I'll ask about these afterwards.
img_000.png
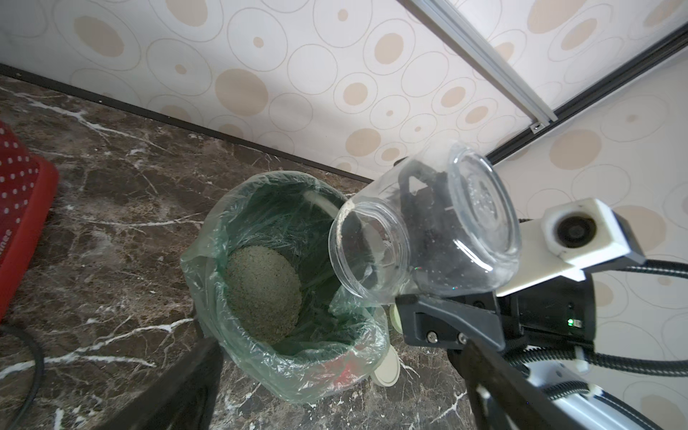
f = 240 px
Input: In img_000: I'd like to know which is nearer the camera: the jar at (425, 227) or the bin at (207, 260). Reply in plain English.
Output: The jar is in front.
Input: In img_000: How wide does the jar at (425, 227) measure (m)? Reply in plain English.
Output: Roughly 0.07 m.
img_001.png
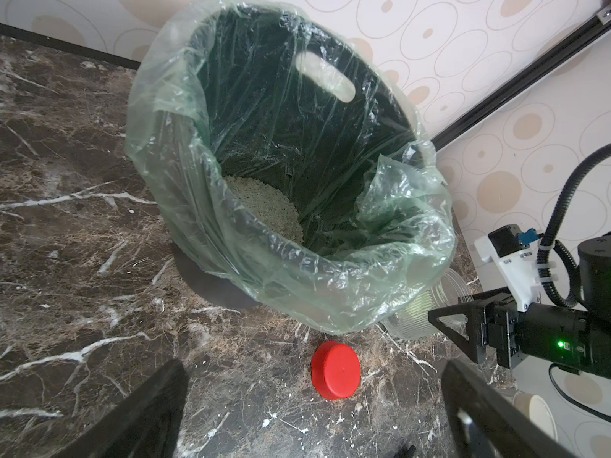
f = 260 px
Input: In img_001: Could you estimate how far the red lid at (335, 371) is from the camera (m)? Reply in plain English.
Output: The depth is 0.35 m.
